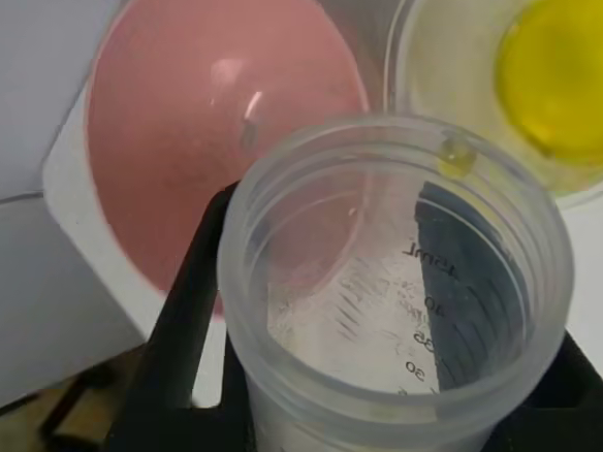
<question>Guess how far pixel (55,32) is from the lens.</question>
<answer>Depth: 35.9 cm.</answer>
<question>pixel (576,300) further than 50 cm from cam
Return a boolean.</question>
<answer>false</answer>
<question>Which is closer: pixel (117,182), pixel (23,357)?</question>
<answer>Pixel (117,182) is closer.</answer>
